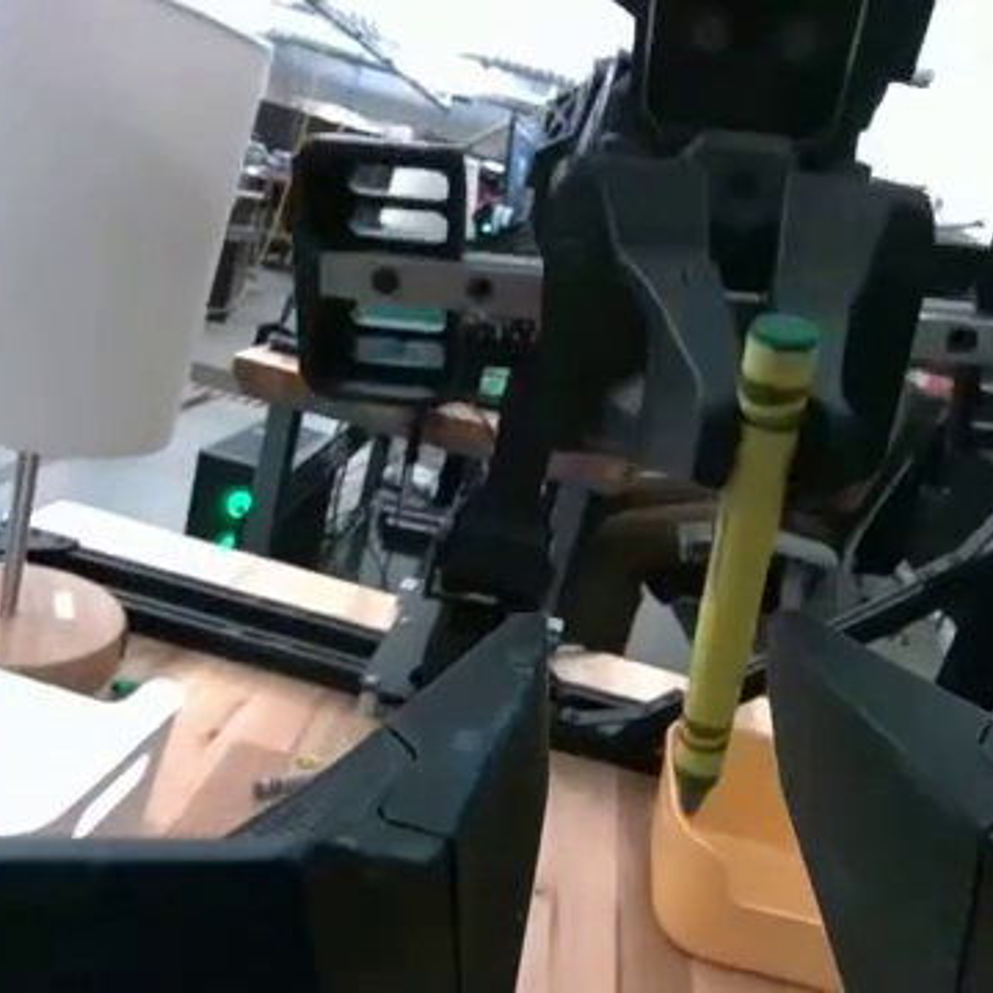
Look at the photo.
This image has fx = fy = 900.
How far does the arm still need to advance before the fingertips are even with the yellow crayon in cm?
Approximately 1.8 cm.
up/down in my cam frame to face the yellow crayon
Up.
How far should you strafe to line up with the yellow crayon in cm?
1.5 cm right.
